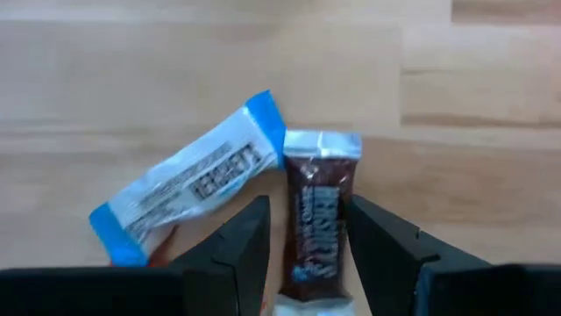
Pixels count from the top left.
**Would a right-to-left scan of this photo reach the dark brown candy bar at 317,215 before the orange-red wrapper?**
Yes.

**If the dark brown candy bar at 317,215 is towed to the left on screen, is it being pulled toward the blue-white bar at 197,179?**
Yes.

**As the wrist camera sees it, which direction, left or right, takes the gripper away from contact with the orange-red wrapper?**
Right.

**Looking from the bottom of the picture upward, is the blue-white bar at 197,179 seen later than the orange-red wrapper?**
Yes.

